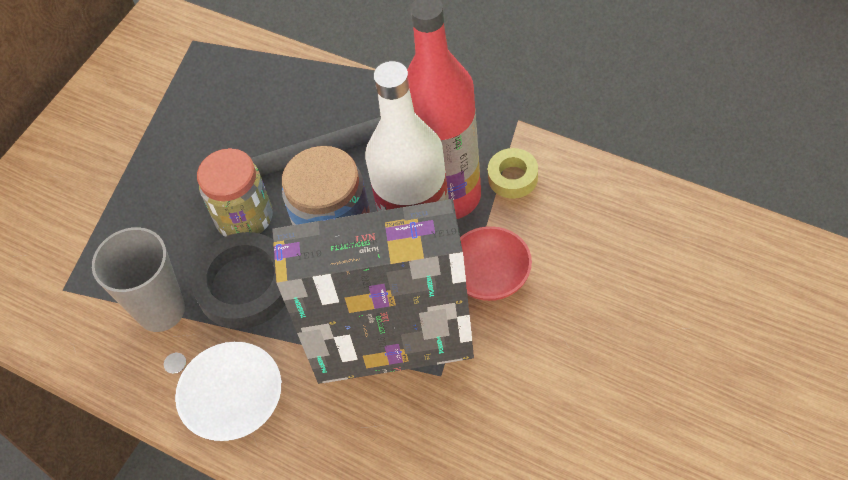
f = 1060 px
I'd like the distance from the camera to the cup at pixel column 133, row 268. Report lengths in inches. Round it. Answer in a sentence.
It's roughly 45 inches from the lens.
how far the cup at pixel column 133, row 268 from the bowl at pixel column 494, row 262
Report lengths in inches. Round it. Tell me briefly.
Roughly 15 inches in a straight line.
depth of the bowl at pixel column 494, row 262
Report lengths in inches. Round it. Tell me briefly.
Close to 46 inches.
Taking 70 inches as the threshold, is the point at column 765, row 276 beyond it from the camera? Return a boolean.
False
